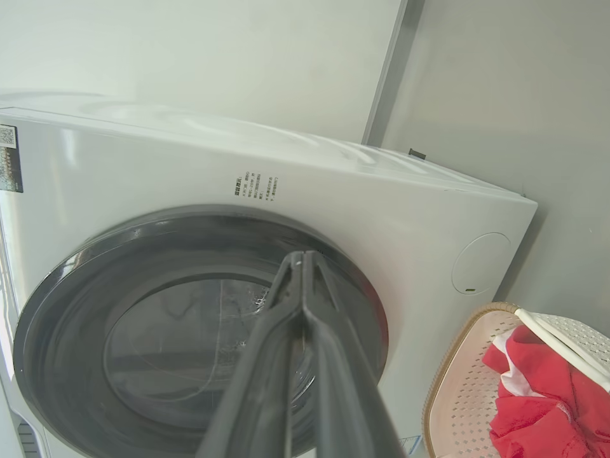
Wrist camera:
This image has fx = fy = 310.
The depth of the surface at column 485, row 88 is 0.698 m.
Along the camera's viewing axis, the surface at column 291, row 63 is 0.986 m out.
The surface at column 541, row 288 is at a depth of 0.488 m.
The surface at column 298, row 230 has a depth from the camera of 0.381 m.
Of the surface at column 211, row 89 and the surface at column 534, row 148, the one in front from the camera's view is the surface at column 534, row 148.
